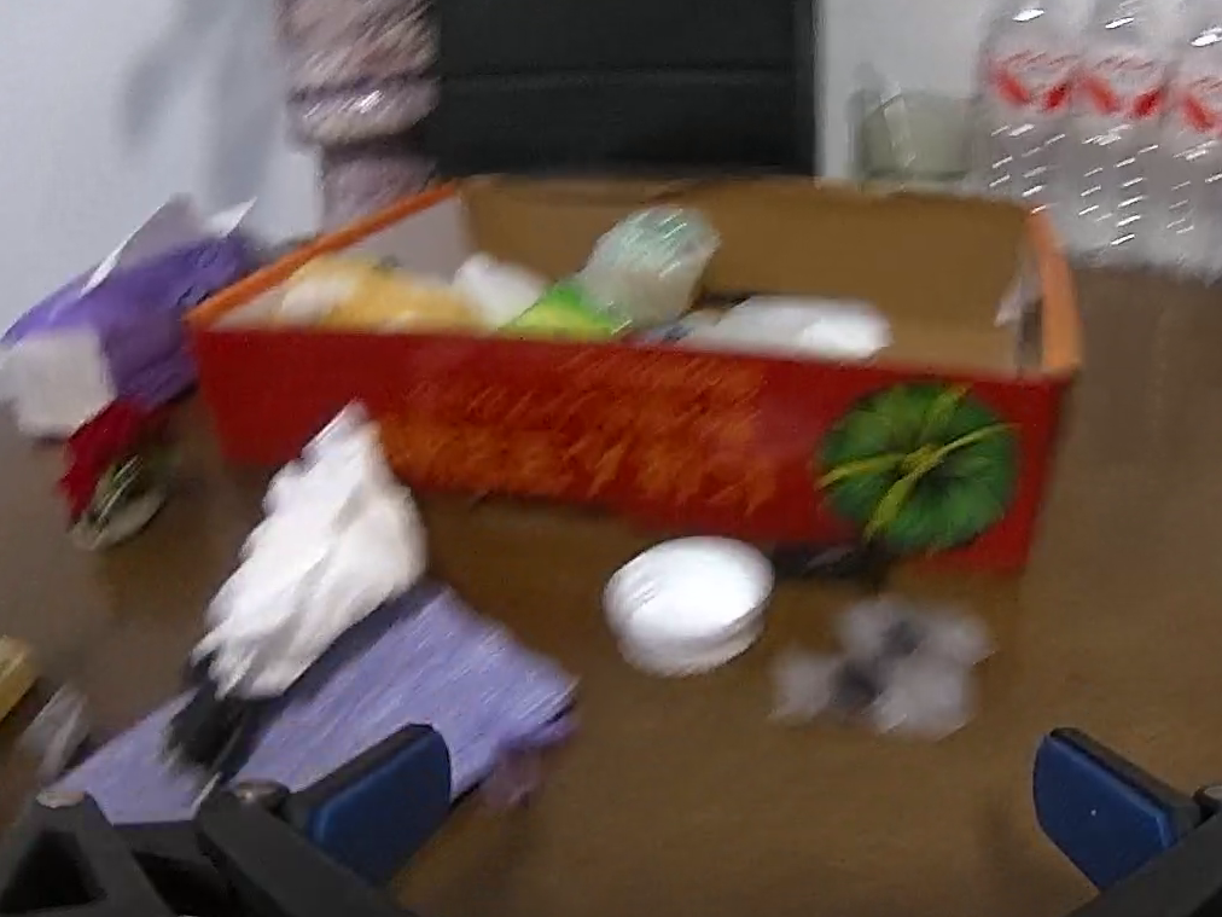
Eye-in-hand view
How wide does the hand have to open to take the white round tin?
=> 1.8in
What distance is the red cardboard box from the camera at?
=> 10.9in
distance camera the white round tin
=> 9.5in
